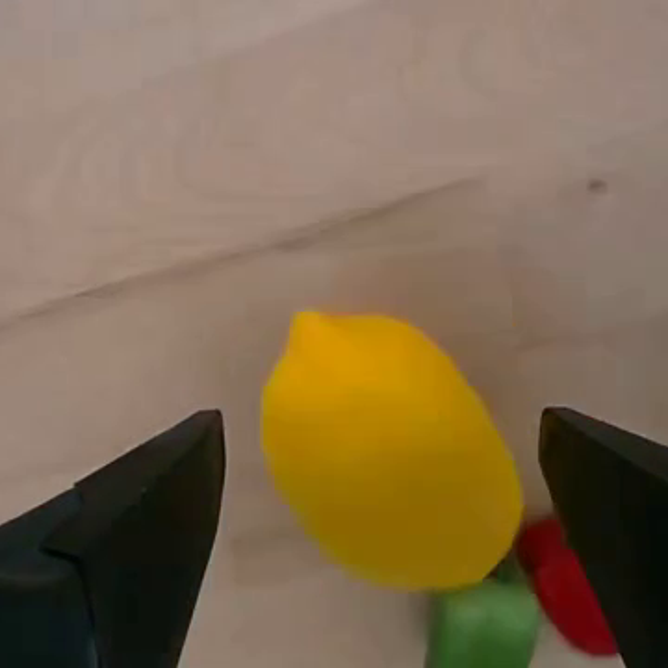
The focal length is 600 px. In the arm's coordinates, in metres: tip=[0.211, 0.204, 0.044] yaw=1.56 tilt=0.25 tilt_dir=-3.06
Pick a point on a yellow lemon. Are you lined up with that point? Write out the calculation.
Yellow lemon: at (383, 446)
Going straight down, the gripper lands at: (377, 432)
Offset right in the image: about 0.001 m
Offset up in the image: about -0.003 m
Image right, in the arm's axes = (cos(yaw), sin(yaw)) = (cos(1.56), sin(1.56)) = (0.011, 1.000)
Image up, in the arm's axes = (-sin(yaw), cos(yaw)) = (-1.000, 0.011)
Move = offset right * image right + offset up * image up = 0.001 * (0.011, 1.000) + (-0.003) * (-1.000, 0.011) = (0.003, 0.001) m
Goal = tip + move = (0.211, 0.204) + (0.003, 0.001) = (0.214, 0.205) m
Distance to move = sqrt(0.003^2 + 0.001^2) = 0.003 m
Lined up (within 0.02 m)? 0.003 < 0.02, so yes
